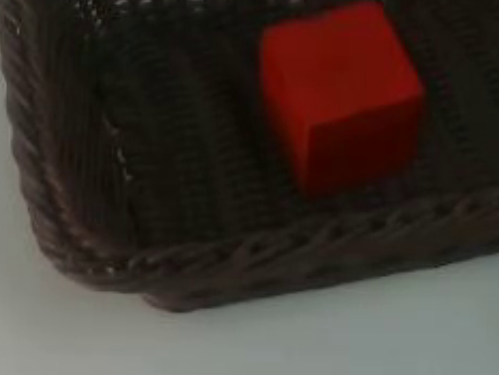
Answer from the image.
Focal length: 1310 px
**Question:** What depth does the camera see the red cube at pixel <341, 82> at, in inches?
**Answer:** 19.4 in.

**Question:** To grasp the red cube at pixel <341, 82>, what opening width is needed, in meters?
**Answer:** 0.062 m.

